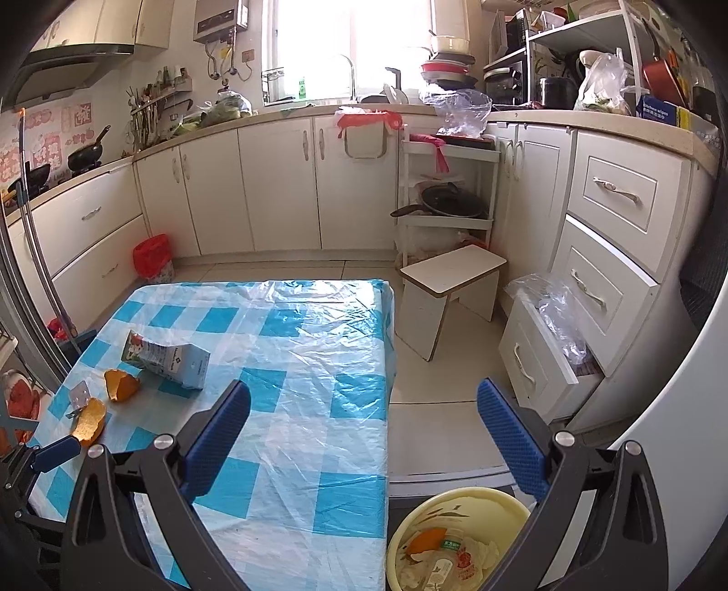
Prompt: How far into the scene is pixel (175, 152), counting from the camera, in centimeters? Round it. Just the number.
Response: 105

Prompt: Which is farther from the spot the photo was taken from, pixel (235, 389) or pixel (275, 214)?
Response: pixel (275, 214)

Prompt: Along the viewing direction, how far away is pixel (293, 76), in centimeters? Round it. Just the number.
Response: 131

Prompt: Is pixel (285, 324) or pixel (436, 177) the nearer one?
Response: pixel (285, 324)

